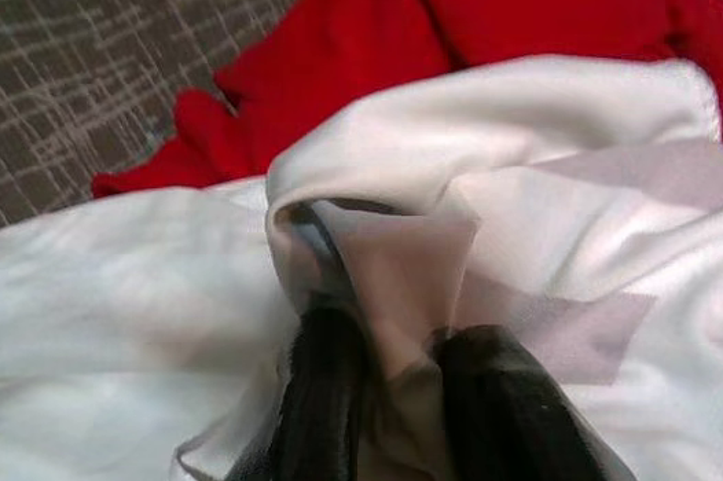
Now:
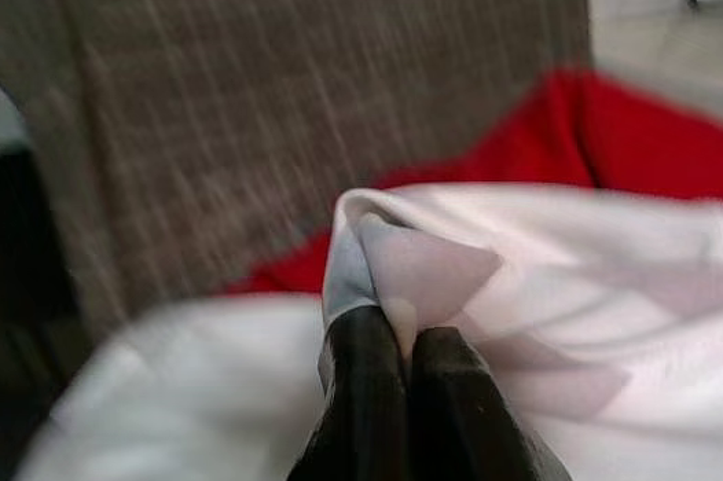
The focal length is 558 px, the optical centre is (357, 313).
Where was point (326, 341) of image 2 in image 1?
on the gripper
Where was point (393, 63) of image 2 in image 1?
out of view
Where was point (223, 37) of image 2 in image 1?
out of view
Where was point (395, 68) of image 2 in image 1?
out of view
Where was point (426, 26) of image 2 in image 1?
out of view
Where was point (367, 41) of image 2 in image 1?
out of view
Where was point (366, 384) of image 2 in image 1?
on the gripper
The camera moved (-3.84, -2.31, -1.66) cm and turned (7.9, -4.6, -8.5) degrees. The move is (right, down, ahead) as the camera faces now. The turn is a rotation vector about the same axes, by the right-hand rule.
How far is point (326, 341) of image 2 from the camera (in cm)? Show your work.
In image 1: it moves with the camera, so can't triangulate
Estimated depth ≈ 8.9 cm
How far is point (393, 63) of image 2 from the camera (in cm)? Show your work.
In image 1: out of view, so can't triangulate
Estimated depth ≈ 36.9 cm
